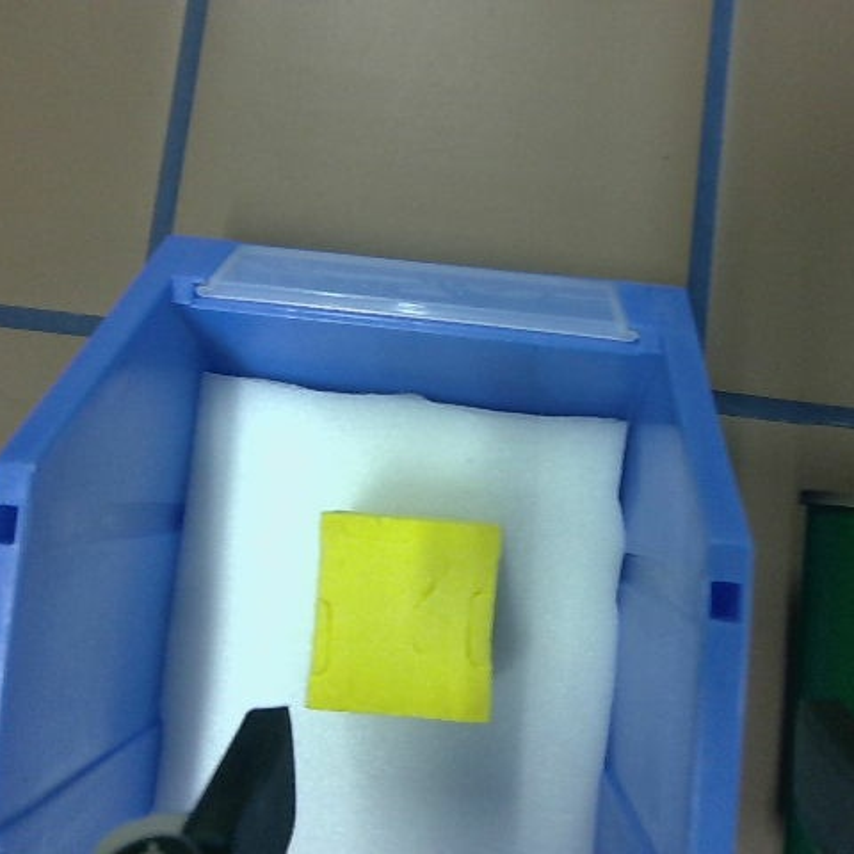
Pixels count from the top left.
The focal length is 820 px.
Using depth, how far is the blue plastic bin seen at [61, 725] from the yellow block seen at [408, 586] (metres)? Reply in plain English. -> I get 0.112 m.
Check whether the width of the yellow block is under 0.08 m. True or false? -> True.
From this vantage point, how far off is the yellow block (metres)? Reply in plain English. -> Estimated at 0.267 m.
